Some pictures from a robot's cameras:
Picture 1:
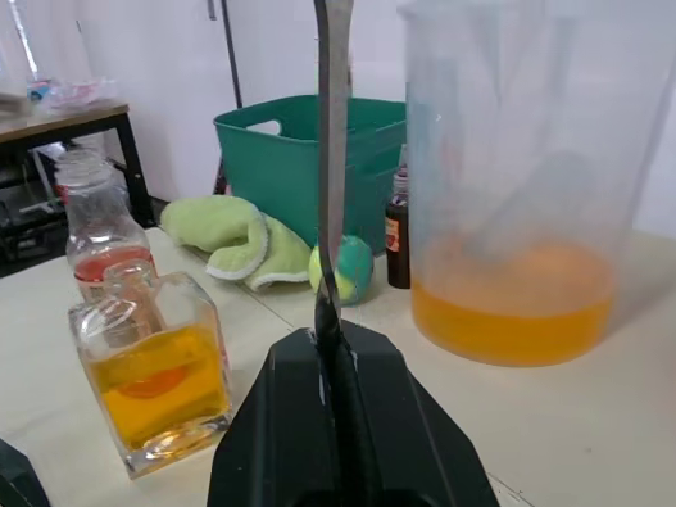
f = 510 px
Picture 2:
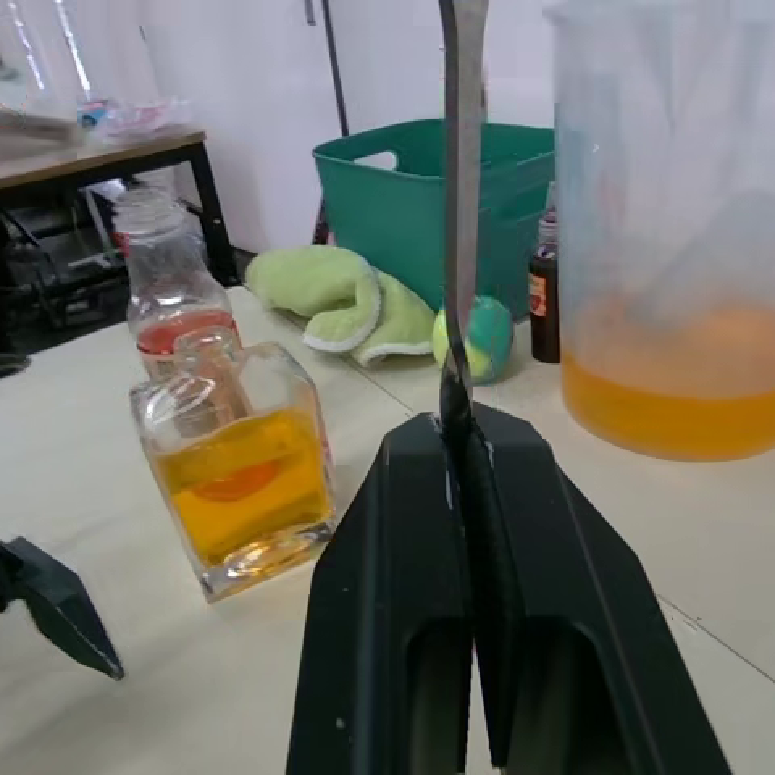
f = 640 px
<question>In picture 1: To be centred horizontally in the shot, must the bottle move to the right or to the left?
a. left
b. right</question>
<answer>b</answer>
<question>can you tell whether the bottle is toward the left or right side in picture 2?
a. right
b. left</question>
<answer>b</answer>
